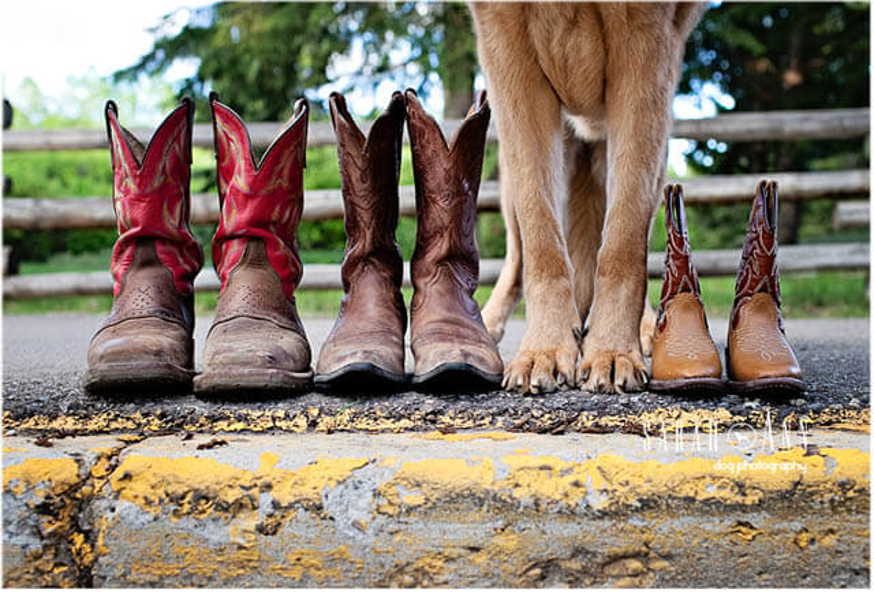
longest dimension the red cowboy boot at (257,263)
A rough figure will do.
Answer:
29cm
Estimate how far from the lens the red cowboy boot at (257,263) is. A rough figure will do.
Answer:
111cm
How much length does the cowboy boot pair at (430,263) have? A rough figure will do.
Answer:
29cm
